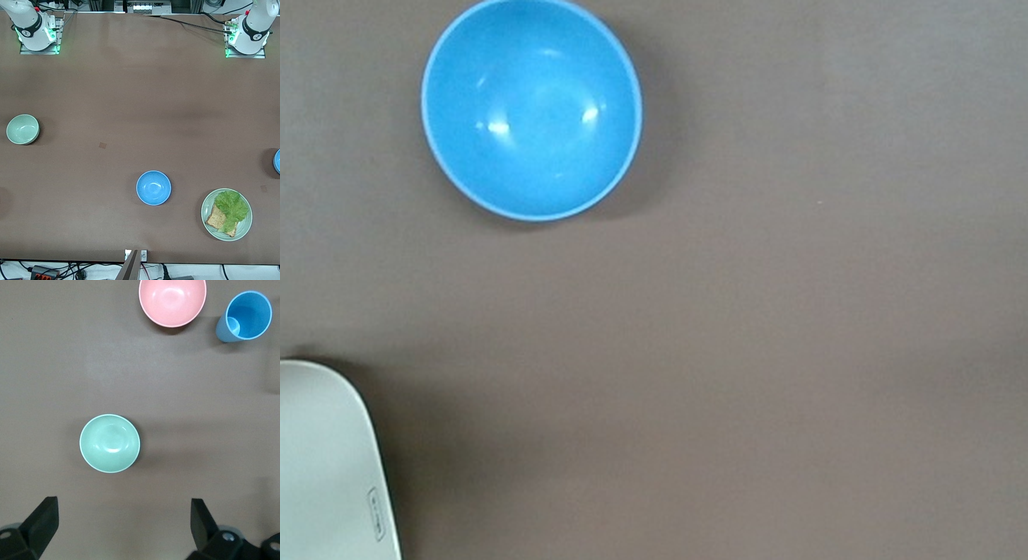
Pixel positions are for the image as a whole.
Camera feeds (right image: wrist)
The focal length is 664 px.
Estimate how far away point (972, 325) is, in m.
0.519
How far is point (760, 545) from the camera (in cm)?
55.9
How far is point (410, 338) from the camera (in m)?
0.496
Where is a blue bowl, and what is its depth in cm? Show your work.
Position in the image: (531, 104)
Edge pixels: (420, 107), (643, 107)
Apparent size = 643 - 420 = 223 px
Physical size ≈ 13.6 cm
Distance = focal length × physical size / apparent size = 664 × 13.6 / 223 = 40.5 cm
